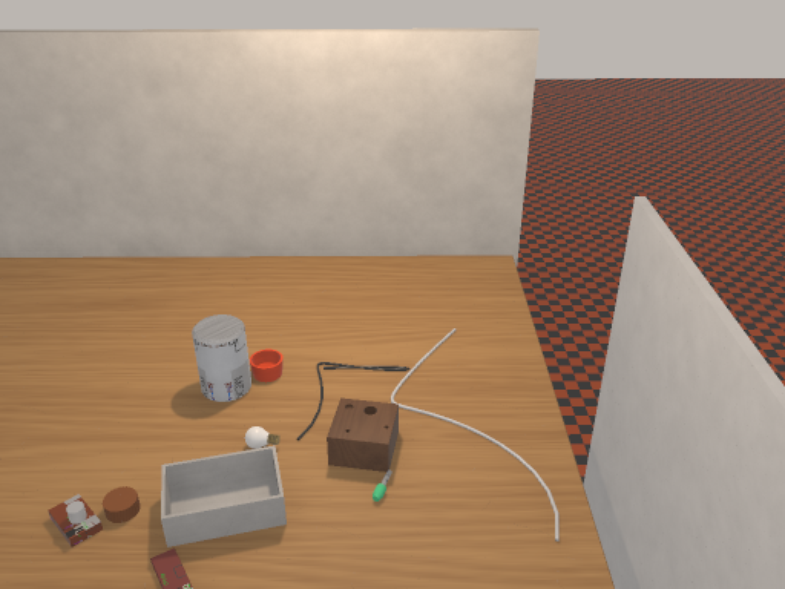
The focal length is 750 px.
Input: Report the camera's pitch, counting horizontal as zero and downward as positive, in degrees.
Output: 31
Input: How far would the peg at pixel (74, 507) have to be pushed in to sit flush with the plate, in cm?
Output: 1.8
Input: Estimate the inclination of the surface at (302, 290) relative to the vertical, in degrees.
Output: 90
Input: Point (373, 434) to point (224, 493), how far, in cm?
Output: 19.9
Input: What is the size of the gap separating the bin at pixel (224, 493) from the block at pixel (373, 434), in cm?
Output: 6.6
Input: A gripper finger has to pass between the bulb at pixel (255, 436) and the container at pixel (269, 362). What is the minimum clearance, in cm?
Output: 12.3
